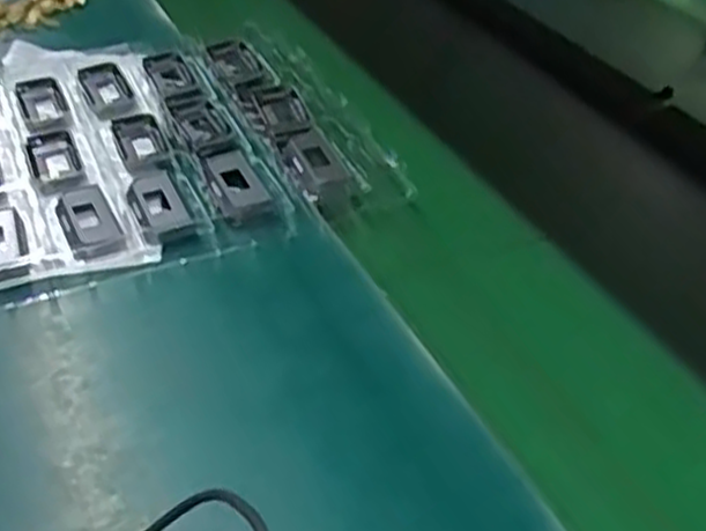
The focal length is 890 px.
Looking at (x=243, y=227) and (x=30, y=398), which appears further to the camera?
(x=243, y=227)

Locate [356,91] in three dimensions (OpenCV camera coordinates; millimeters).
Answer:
(2, -135, 706)

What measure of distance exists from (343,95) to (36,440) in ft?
1.205

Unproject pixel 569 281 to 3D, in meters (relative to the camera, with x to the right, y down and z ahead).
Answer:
(0.151, 0.012, 0.641)

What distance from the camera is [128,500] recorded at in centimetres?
43.2

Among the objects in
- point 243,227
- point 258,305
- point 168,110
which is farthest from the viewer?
point 168,110

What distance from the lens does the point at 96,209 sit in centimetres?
60.1

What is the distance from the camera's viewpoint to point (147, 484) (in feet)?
1.435

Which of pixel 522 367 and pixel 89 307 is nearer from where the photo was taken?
pixel 89 307

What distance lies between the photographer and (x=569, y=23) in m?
1.138

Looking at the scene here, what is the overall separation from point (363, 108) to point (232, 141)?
105 mm

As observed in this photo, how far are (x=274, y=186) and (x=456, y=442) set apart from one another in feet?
0.792

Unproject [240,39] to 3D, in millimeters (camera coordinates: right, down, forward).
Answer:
(-96, -193, 768)

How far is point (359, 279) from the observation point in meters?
0.553

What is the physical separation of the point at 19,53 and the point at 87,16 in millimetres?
97

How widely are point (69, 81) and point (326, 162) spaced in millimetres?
241

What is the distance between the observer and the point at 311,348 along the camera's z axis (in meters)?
0.514

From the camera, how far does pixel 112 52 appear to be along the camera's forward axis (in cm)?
75.2

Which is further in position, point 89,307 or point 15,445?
point 89,307

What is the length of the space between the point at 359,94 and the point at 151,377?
0.314 metres

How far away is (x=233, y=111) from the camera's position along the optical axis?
69.9cm

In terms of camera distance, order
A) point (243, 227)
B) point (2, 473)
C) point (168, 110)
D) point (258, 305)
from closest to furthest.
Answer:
point (2, 473) < point (258, 305) < point (243, 227) < point (168, 110)

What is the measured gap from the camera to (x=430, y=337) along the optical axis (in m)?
0.638
